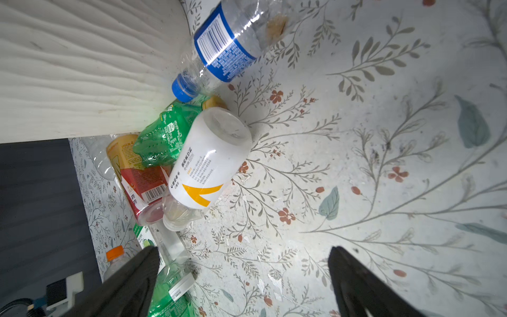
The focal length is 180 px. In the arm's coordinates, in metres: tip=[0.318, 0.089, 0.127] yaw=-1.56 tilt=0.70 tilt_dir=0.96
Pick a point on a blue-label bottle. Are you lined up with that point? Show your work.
Blue-label bottle: at (224, 46)
Where the gripper would land, going straight down: (303, 196)
Error right in the picture ≈ -0.058 m
Error up in the picture ≈ 0.137 m
Picture right, in the arm's axes = (cos(yaw), sin(yaw)) = (cos(-1.56), sin(-1.56)) = (0.011, -1.000)
Picture up, in the arm's axes = (-sin(yaw), cos(yaw)) = (1.000, 0.011)
Move = error right × picture right + error up × picture up = -0.058 × (0.011, -1.000) + 0.137 × (1.000, 0.011) = (0.136, 0.060) m
Target = tip + move = (0.318, 0.089) + (0.136, 0.060) = (0.454, 0.149) m
Distance to move = √(0.136² + 0.060²) = 0.149 m
Lined up (within 0.02 m)? 0.149 ≥ 0.02, so no
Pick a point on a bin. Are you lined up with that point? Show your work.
Bin: at (82, 68)
Where the gripper would land, going straight down: (303, 196)
Error right in the picture ≈ -0.168 m
Error up in the picture ≈ 0.120 m
Picture right, in the arm's axes = (cos(yaw), sin(yaw)) = (cos(-1.56), sin(-1.56)) = (0.011, -1.000)
Picture up, in the arm's axes = (-sin(yaw), cos(yaw)) = (1.000, 0.011)
Move = error right × picture right + error up × picture up = -0.168 × (0.011, -1.000) + 0.120 × (1.000, 0.011) = (0.118, 0.169) m
Target = tip + move = (0.318, 0.089) + (0.118, 0.169) = (0.436, 0.258) m
Distance to move = √(0.118² + 0.169²) = 0.206 m
Lined up (within 0.02 m)? 0.206 ≥ 0.02, so no
